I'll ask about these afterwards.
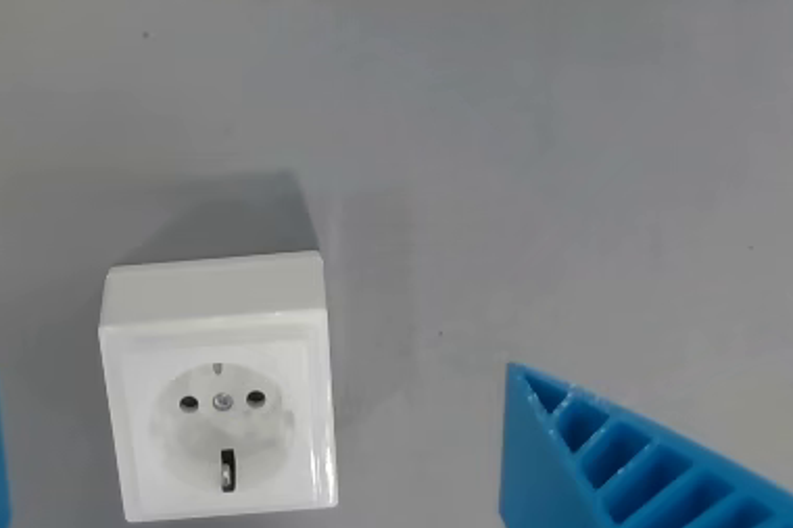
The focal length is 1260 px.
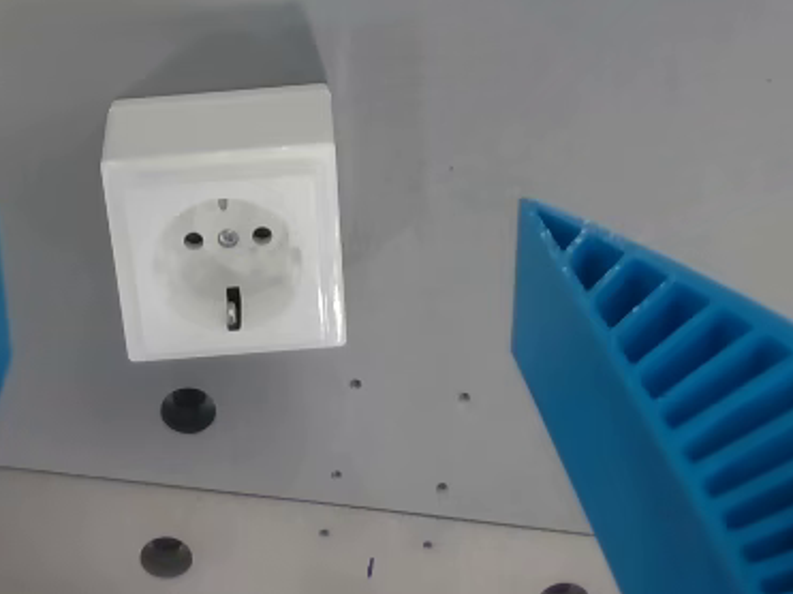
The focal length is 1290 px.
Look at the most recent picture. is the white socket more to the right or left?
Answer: Left
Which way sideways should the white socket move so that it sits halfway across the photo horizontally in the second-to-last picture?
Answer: Right
